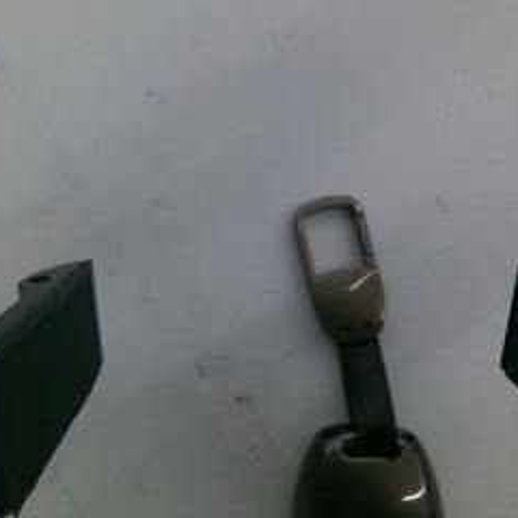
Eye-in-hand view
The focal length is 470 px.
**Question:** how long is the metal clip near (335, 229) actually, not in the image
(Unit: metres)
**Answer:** 0.044 metres

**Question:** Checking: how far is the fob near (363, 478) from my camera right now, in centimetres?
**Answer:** 12.3 centimetres

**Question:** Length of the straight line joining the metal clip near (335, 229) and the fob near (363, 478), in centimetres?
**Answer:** 7.1 centimetres

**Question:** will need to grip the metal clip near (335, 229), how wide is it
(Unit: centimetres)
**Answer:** 2.1 centimetres

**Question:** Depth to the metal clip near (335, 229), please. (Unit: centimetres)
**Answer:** 14.7 centimetres

